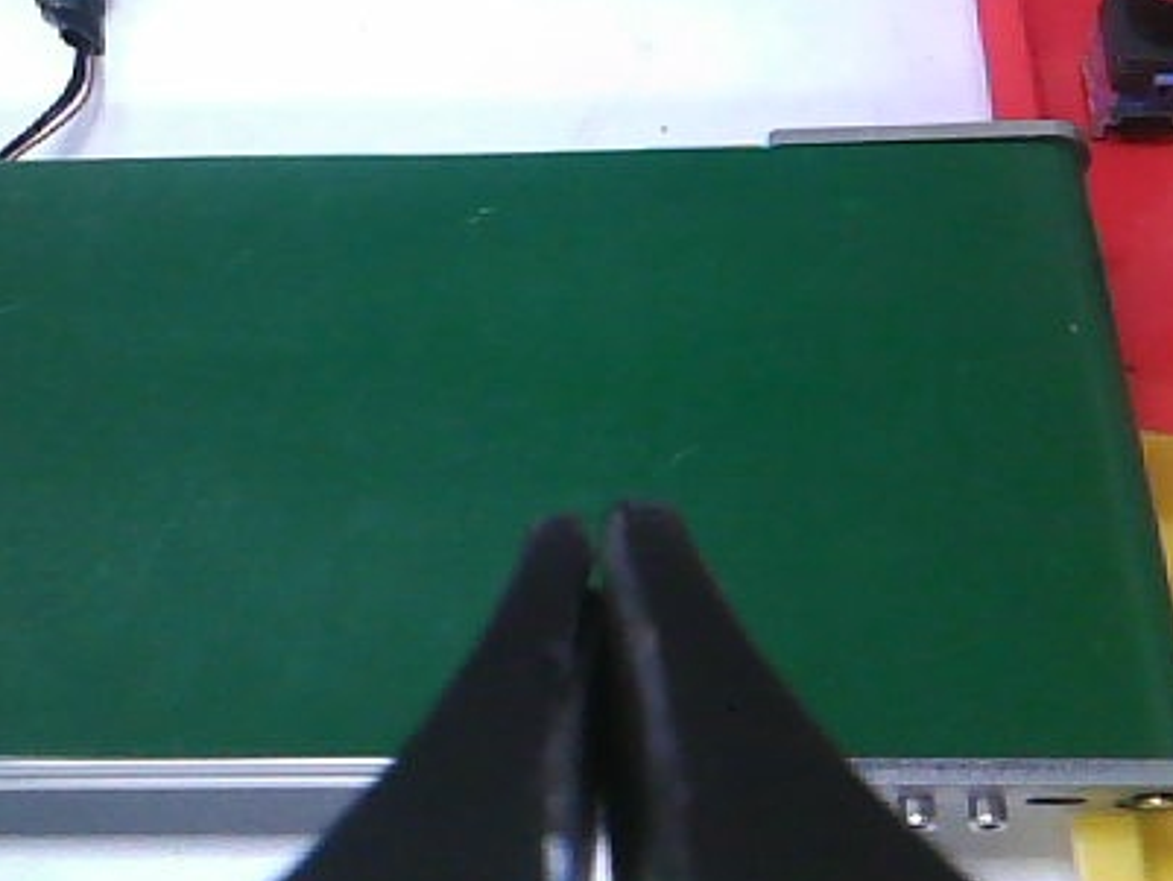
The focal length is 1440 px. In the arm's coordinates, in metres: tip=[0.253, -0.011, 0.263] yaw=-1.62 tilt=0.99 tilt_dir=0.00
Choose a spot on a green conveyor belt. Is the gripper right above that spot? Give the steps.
Green conveyor belt: at (372, 440)
Spot straight below the gripper: below the image
Gap right in the image ~ -0.069 m
Gap up in the image ~ 0.111 m
Image right, in the arm's axes = (cos(yaw), sin(yaw)) = (cos(-1.62), sin(-1.62)) = (-0.049, -0.999)
Image up, in the arm's axes = (-sin(yaw), cos(yaw)) = (0.999, -0.049)
Move = gap right * image right + gap up * image up = -0.069 * (-0.049, -0.999) + 0.111 * (0.999, -0.049) = (0.114, 0.063) m
New position = tip + move = (0.253, -0.011) + (0.114, 0.063) = (0.367, 0.052) m
Distance to move = sqrt(0.114**2 + 0.063**2) = 0.130 m
Lined up (within 0.02 m)? 0.130 >= 0.02, so no
